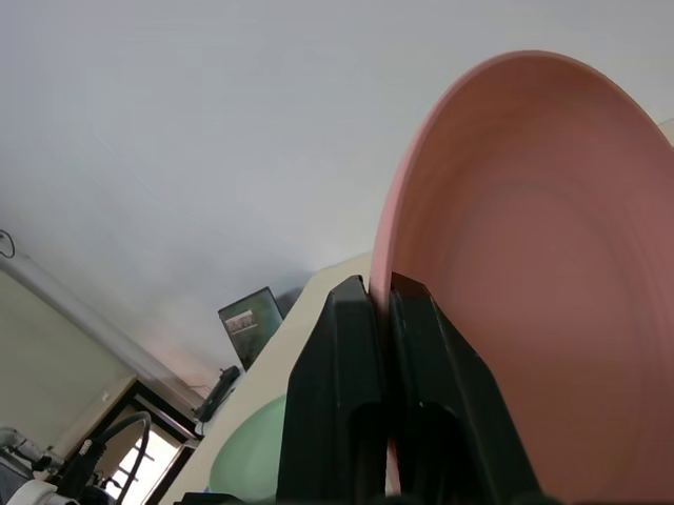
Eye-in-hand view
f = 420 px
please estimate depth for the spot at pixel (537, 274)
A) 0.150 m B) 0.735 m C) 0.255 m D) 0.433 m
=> A) 0.150 m
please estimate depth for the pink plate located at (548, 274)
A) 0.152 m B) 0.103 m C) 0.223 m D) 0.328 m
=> A) 0.152 m
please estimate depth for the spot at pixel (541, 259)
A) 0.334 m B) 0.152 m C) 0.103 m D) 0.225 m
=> B) 0.152 m
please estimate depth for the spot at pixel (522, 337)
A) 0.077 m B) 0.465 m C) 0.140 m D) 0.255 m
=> C) 0.140 m
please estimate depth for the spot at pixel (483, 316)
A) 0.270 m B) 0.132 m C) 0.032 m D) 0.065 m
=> B) 0.132 m
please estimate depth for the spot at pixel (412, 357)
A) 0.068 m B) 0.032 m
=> A) 0.068 m
